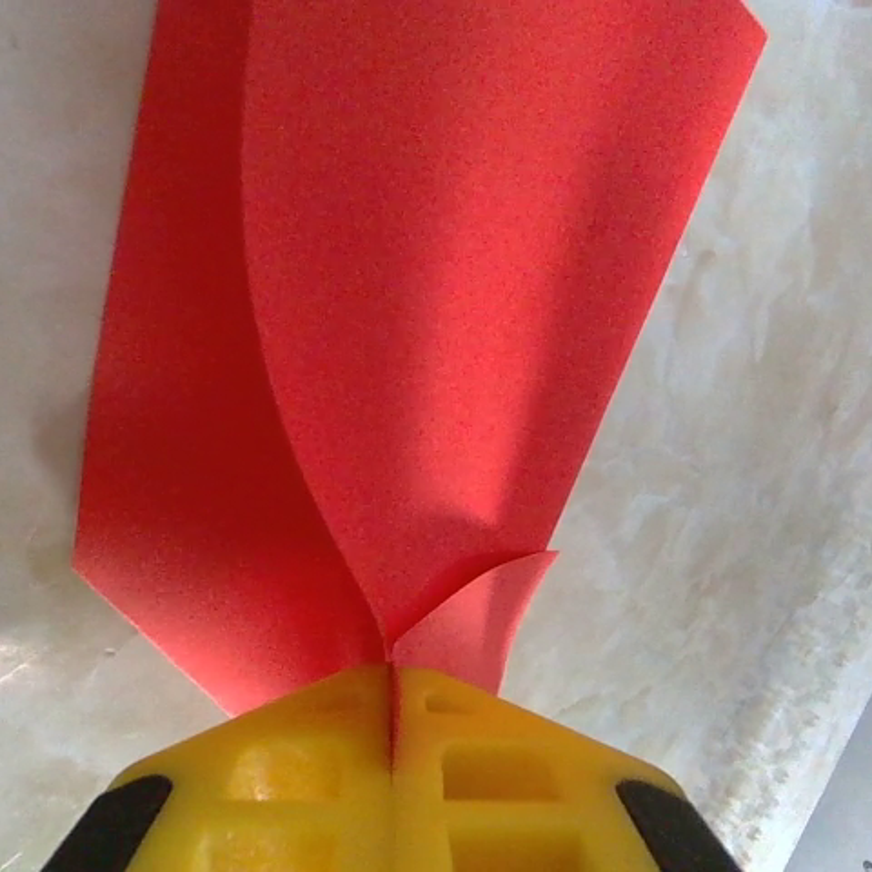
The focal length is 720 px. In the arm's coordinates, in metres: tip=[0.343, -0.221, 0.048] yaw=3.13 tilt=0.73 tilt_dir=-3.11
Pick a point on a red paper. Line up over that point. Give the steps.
Red paper: pixel (406, 217)
Going straight down, the gripper lands at: (280, 607)
Offset right in the picture ≈ 0.027 m
Offset up in the picture ≈ 0.057 m
Picture right, in the arm's axes = (cos(yaw), sin(yaw)) = (cos(3.13), sin(3.13)) = (-1.000, 0.012)
Picture up, in the arm's axes = (-sin(yaw), cos(yaw)) = (-0.012, -1.000)
Move = offset right × picture right + offset up × picture up = 0.027 × (-1.000, 0.012) + 0.057 × (-0.012, -1.000) = (-0.028, -0.057) m
Goal = tip + move = (0.343, -0.221) + (-0.028, -0.057) = (0.315, -0.278) m
Length of the move = √((-0.028)² + (-0.057)²) = 0.064 m
Lined up to begin with (within 0.02 m)? 0.064 ≥ 0.02, so no
